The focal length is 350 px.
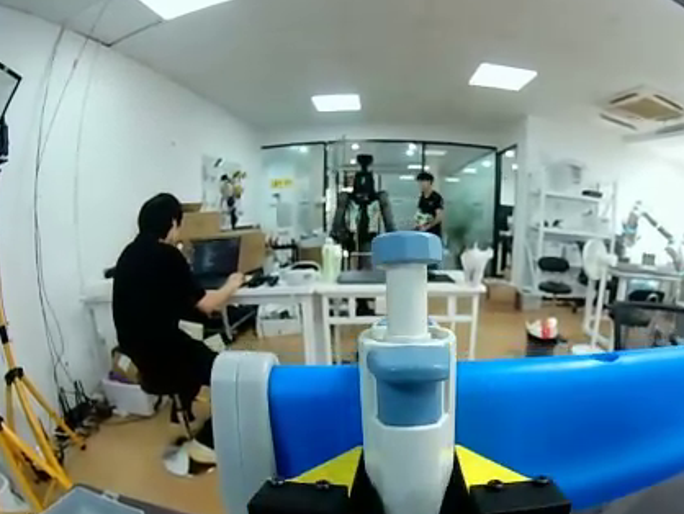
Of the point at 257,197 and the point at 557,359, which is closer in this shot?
the point at 557,359

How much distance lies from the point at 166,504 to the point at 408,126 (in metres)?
5.716

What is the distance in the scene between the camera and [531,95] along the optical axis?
3.371 metres

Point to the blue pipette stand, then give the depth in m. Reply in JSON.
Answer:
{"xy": [603, 419], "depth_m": 0.095}

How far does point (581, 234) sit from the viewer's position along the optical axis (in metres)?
3.776

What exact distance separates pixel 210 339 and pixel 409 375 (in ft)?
9.268

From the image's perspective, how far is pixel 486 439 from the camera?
10.1 cm

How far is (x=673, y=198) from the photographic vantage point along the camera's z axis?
11.358 ft

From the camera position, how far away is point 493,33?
7.329 feet

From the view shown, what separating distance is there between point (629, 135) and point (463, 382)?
5.498m

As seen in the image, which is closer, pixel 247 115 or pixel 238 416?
pixel 238 416

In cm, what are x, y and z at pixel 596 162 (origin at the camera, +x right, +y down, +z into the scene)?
(338.3, -149.8, 376.7)

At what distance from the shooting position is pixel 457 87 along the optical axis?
361.2 cm

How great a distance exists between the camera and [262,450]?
0.100 m

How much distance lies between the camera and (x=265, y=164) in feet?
19.238

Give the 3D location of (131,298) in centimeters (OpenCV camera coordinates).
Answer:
(-87.2, 12.4, 123.6)

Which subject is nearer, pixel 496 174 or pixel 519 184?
pixel 519 184

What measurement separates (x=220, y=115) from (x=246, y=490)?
4.856 meters
